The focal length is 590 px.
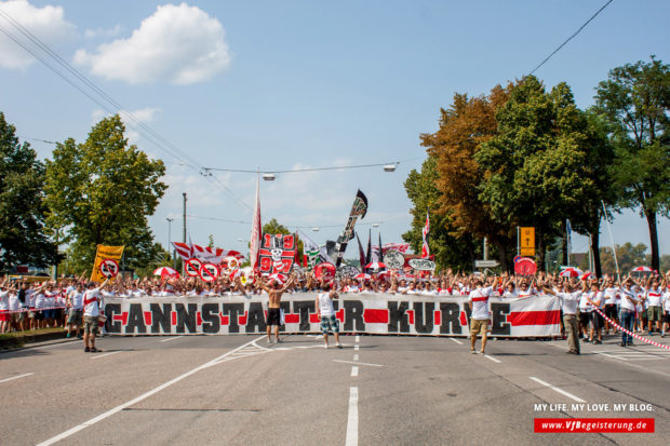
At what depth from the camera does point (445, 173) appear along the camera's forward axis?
1655 inches

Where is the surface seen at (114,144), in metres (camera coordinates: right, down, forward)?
(-14.36, -5.13, 38.12)

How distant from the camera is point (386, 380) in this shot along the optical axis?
409 inches

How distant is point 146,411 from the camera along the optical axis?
7855mm

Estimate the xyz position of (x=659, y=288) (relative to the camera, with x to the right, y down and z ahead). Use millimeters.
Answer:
(11328, 2300, 20469)

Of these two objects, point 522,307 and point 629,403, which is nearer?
point 629,403

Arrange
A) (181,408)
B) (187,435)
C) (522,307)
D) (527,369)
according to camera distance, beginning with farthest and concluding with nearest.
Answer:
(522,307)
(527,369)
(181,408)
(187,435)

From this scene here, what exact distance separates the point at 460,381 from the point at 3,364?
10.8 metres

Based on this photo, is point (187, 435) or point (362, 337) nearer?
point (187, 435)

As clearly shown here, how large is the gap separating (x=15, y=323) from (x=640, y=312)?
2384 cm

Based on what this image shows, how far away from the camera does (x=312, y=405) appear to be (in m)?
8.16

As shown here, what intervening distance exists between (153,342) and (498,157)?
2705 centimetres

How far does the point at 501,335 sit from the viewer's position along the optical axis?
795 inches

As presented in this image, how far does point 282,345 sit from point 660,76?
39.8 meters

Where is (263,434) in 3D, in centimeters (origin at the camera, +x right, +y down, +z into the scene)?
(-80, 237, 655)

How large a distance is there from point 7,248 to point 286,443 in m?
49.8

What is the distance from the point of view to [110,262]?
25.2 m

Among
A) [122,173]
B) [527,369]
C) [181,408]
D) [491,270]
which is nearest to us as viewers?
[181,408]

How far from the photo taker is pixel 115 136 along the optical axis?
38.2 metres

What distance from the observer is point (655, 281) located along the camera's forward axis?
69.0ft

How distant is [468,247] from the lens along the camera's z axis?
55.9 metres

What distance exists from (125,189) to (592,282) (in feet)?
95.7

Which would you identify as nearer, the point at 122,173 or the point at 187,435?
the point at 187,435
